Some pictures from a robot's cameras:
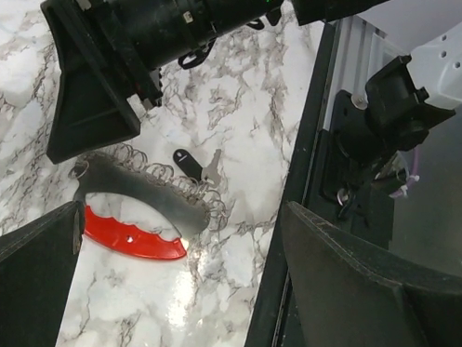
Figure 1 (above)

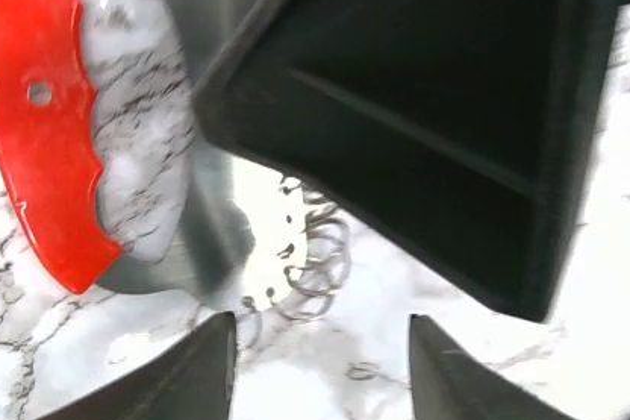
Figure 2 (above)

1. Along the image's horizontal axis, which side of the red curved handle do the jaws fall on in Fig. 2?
Right.
